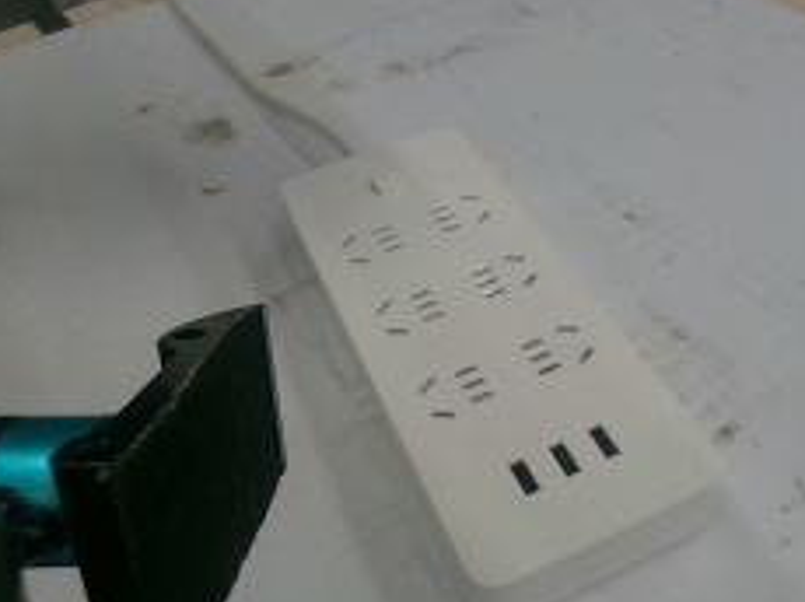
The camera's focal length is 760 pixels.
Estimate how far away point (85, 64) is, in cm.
47.5
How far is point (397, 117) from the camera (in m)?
0.415
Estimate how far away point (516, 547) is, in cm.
21.9
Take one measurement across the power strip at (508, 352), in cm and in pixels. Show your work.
True size: about 8.3 cm
Endpoints: (387, 408), (600, 311)
Size in pixels = sqrt((600 - 387)^2 + (408 - 311)^2) = 234 px
